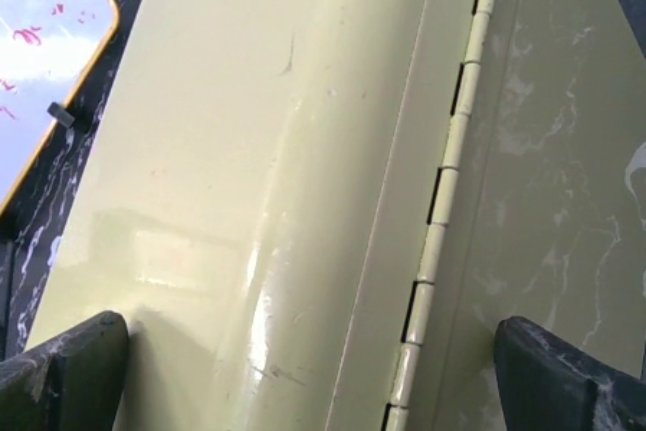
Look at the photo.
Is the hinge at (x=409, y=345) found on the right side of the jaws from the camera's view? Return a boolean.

true

